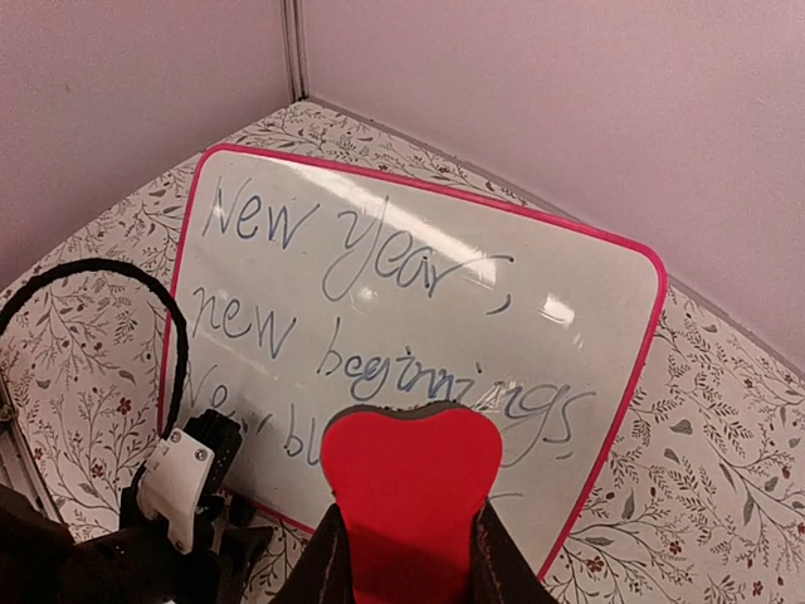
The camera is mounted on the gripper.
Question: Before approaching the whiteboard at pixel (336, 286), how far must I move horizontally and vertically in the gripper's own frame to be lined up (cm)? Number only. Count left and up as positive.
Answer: (4.5, -2.3)

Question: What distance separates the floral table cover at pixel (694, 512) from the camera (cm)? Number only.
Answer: 32.7

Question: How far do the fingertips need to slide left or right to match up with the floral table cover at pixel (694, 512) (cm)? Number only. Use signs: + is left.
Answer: -29.3

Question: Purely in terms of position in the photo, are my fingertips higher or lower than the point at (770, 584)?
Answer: higher

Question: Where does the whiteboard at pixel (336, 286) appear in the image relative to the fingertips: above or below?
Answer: above

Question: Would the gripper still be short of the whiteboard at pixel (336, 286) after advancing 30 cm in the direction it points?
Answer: no

